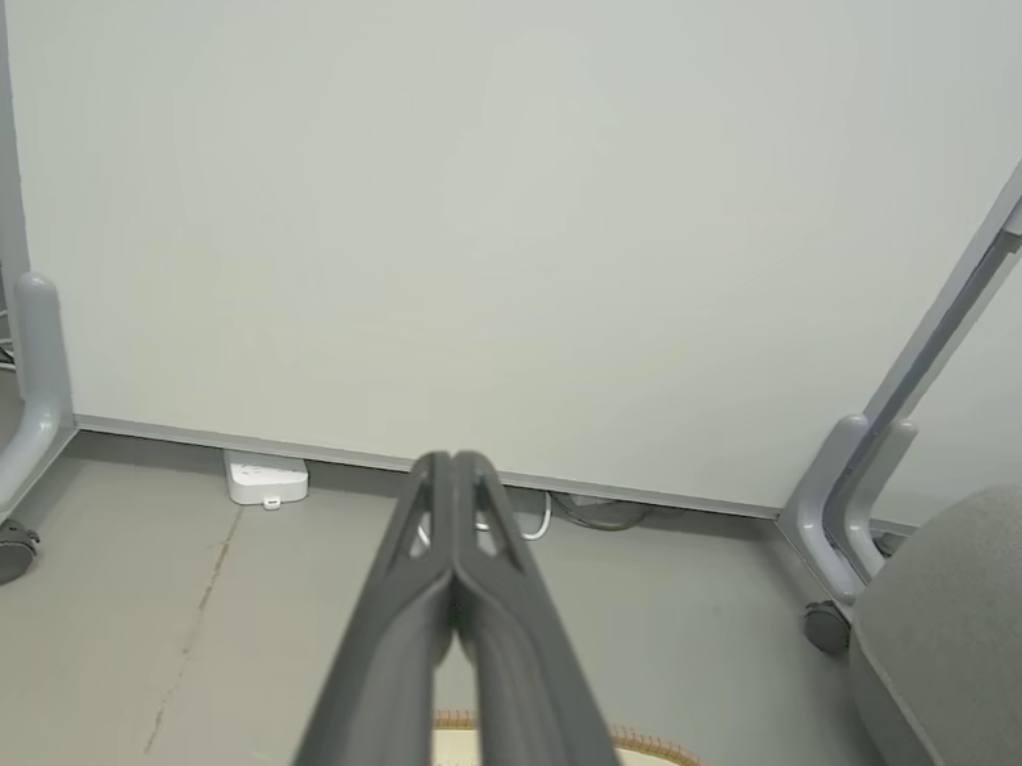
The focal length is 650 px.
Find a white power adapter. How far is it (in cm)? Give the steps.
Pixel: (263, 477)
Edges: (228, 477), (306, 487)
Apparent span = sqrt((306 - 228)^2 + (487 - 477)^2) = 79 px
Actual span: about 9.3 cm
Distance = focal length * actual span / apparent span = 650 * 9.3 / 79 = 76.5 cm
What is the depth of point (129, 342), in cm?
68.9
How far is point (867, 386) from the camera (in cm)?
77.9
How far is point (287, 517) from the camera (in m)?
0.785
